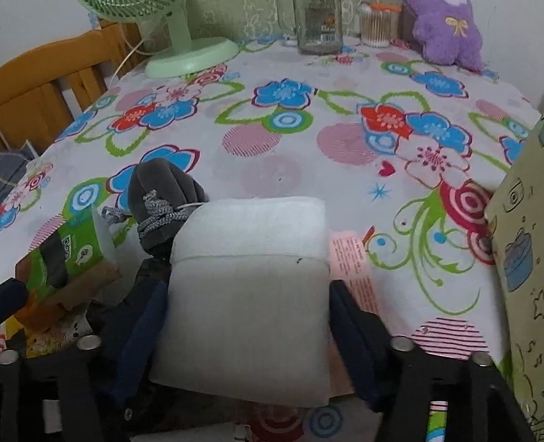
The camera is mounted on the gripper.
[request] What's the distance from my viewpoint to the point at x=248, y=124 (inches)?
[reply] 10.9 inches
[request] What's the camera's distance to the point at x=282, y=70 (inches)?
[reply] 14.6 inches
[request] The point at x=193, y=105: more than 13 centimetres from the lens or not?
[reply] yes
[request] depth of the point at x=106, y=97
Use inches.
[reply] 15.7 inches
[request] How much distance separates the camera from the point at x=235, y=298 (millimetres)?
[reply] 105 millimetres
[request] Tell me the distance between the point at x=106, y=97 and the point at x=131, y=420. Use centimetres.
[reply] 47.2 centimetres
